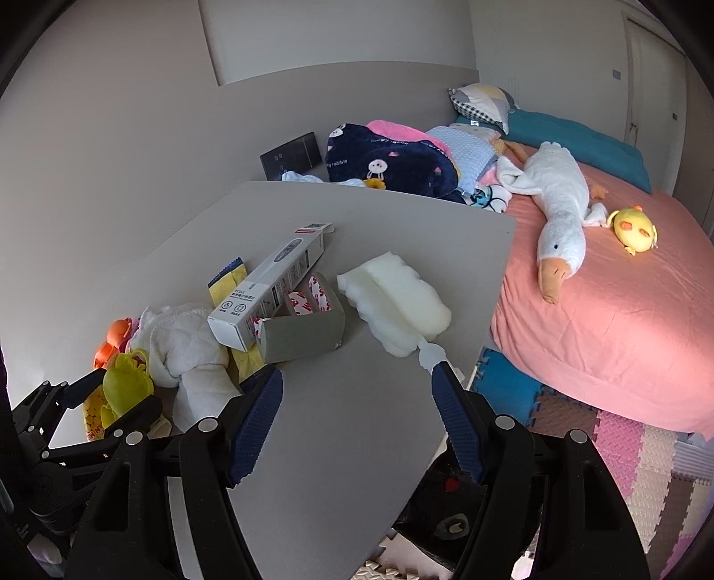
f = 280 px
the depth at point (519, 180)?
about 75.1 cm
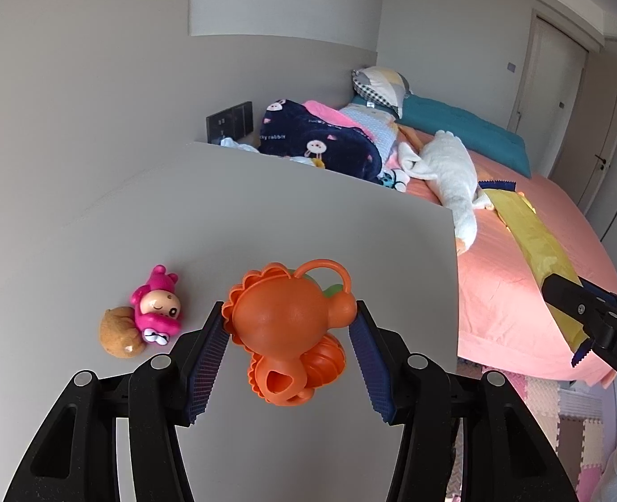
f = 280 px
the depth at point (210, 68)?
about 44.0 cm
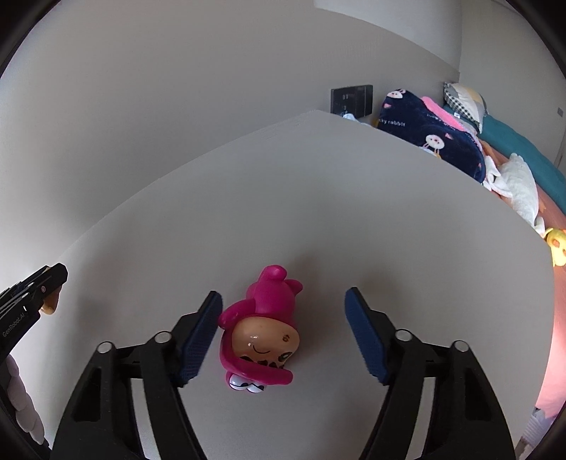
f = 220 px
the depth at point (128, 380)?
about 5.4 cm
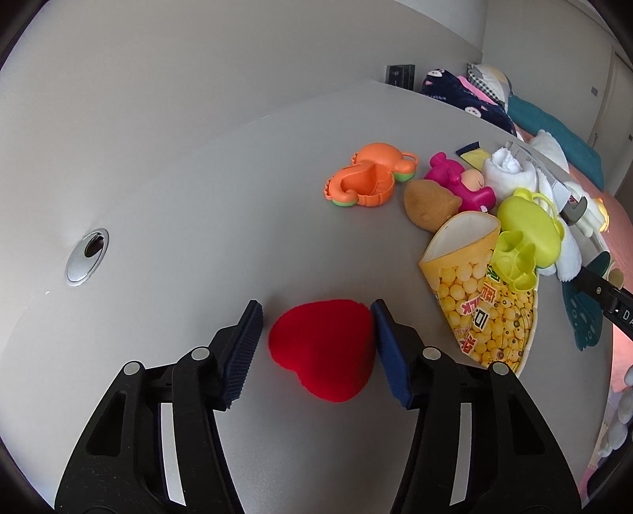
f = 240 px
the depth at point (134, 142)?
about 17.2 cm
